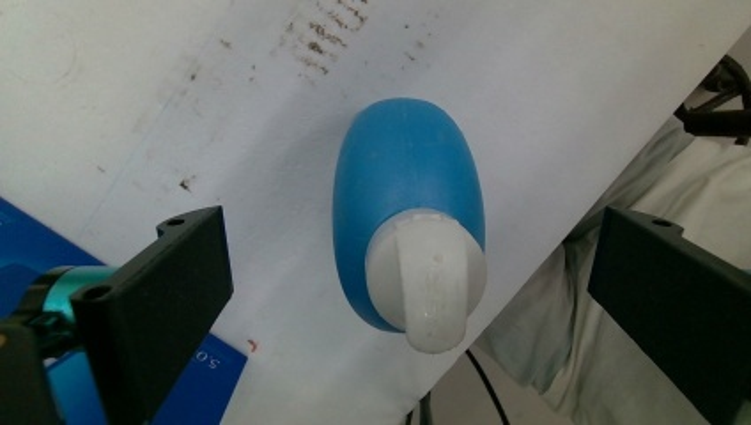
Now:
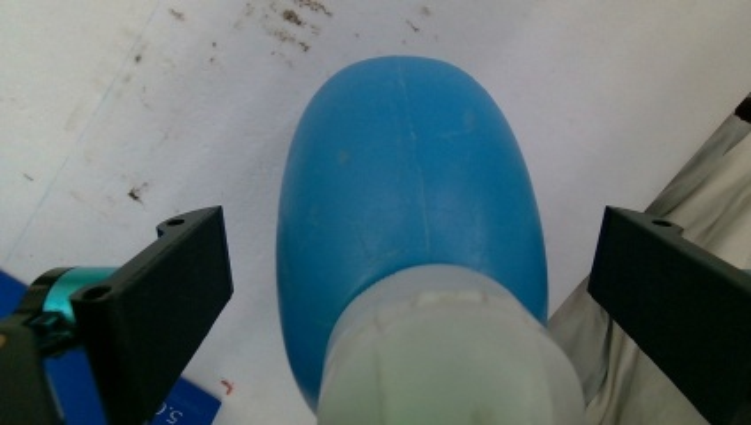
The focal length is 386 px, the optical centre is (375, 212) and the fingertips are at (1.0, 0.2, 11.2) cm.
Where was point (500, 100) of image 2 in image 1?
[478, 115]
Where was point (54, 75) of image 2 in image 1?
[126, 89]
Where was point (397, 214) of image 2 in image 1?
[402, 184]
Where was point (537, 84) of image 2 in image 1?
[507, 102]
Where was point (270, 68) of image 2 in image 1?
[297, 86]
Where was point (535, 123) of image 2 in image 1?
[506, 133]
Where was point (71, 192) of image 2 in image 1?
[134, 182]
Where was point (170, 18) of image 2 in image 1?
[220, 46]
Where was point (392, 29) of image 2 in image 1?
[393, 58]
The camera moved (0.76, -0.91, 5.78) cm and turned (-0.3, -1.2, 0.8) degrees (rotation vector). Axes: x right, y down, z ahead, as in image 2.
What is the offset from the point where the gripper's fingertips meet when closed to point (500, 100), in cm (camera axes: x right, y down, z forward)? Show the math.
Match in image 1: (478, 115)
Lens distortion: small
Without the rotation = (478, 115) rotated by (0.3, 1.2, -0.8) degrees = (485, 111)
Shift in x = 485 - 500 = -15 px
Pixels from centre = 485 - 375 = 110 px
Depth = (focal length × move right - pixels from centre × move ahead) / shift = (386 × 0.76 - 110 × 5.78) / (-15) = (293.36 - 635.8) / (-15) = -342.44 / (-15) = 22.8 cm
Right of the camera = (x - centre x) × depth / focal length = (500 - 375) × 22.8 / 386 = 7.4 cm
Down from the camera = (y - centre y) × depth / focal length = (100 - 212) × 22.8 / 386 = -6.6 cm
Offset = (right, down, depth) - fingertips = (7.4, -6.6, 22.8) - (1.0, 0.2, 11.2) = (6.4, -6.8, 11.6) cm
Is that point where the fingertips would close? no
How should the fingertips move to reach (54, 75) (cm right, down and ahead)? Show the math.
Match in image 1: (126, 89)
Lens distortion: small
Without the rotation = (126, 89) rotated by (0.3, 1.2, -0.8) degrees = (135, 92)
Shift in x = 135 - 54 = 81 px
Pixels from centre = 135 - 375 = -240 px
Depth = (focal length × move right - pixels from centre × move ahead) / shift = (386 × 0.76 - (-240) × 5.78) / 81 = (293.36 - (-1387.2)) / 81 = 1680.56 / 81 = 20.7 cm
Right of the camera ≈ -17.5 cm
Down from the camera ≈ -7.5 cm
Offset = (right, down, depth) - fingertips = (-17.5, -7.5, 20.7) - (1.0, 0.2, 11.2) = (-18.5, -7.7, 9.5) cm
Is that point where the fingertips would close? no
